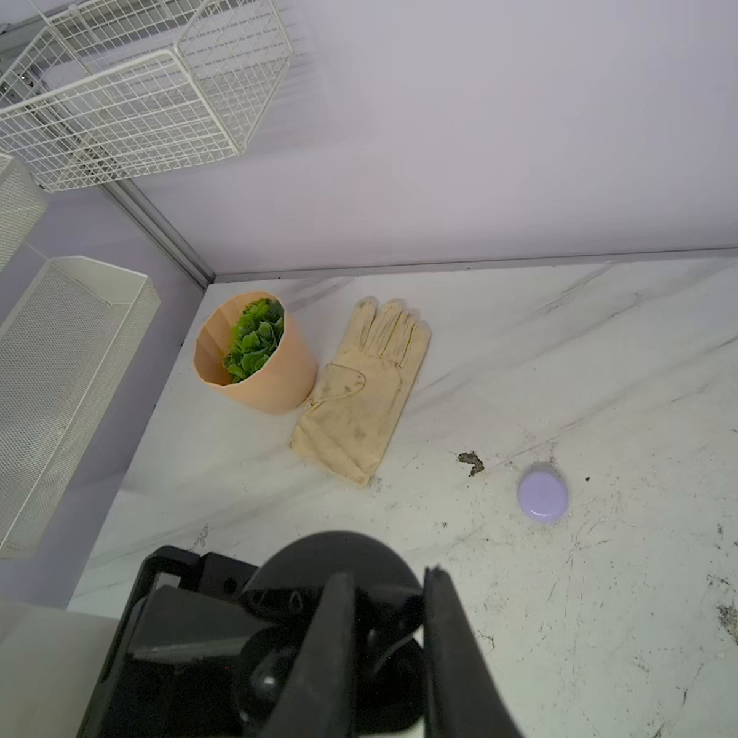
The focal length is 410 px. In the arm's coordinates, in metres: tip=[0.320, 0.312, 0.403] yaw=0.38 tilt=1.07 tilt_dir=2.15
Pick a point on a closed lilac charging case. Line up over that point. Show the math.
Closed lilac charging case: at (543, 492)
Going straight down, the gripper lands at: (382, 593)
Error right in the picture ≈ 0.048 m
Error up in the picture ≈ 0.114 m
Picture right, in the arm's axes = (cos(yaw), sin(yaw)) = (cos(0.38), sin(0.38)) = (0.929, 0.371)
Picture up, in the arm's axes = (-sin(yaw), cos(yaw)) = (-0.371, 0.929)
Move = error right × picture right + error up × picture up = 0.048 × (0.929, 0.371) + 0.114 × (-0.371, 0.929) = (0.002, 0.124) m
Goal = tip + move = (0.320, 0.312) + (0.002, 0.124) = (0.322, 0.436) m
Length of the move = √(0.002² + 0.124²) = 0.124 m
Lined up to begin with (within 0.02 m)? 0.124 ≥ 0.02, so no
